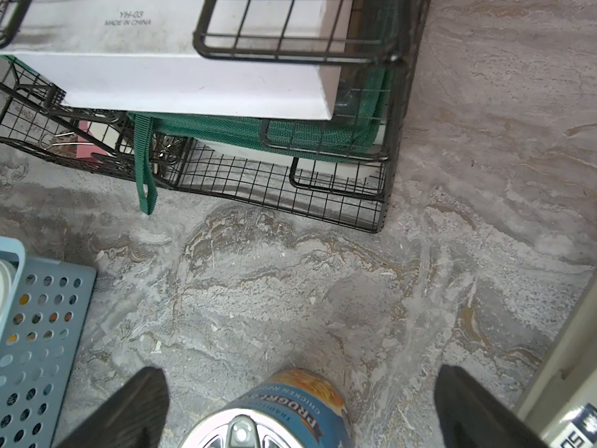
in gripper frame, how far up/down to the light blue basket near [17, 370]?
It's 15.1 centimetres down.
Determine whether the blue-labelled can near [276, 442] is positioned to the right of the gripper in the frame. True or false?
false
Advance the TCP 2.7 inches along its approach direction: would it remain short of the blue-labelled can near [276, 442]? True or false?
false
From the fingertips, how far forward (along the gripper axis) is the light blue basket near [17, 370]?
About 11.6 centimetres along the axis.
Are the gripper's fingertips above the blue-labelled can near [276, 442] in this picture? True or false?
True.
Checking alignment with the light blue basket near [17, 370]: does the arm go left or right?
I'd say left.
